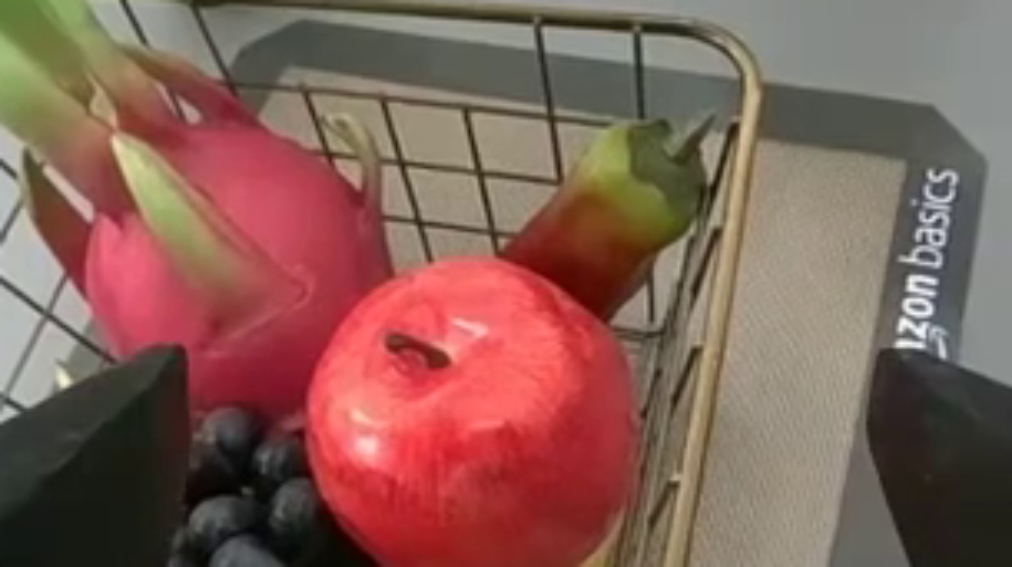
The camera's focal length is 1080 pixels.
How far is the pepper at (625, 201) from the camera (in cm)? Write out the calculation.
True size ≈ 3.0 cm
Opposite edges: (579, 163), (674, 241)
Apparent size = √((674 − 579)² + (241 − 163)²) = 123 px
Distance from the camera = focal length × true size ÷ apparent size = 1080 × 3.0 ÷ 123 = 26.3 cm
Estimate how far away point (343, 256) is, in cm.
30.2
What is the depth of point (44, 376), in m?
0.401
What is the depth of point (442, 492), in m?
0.232
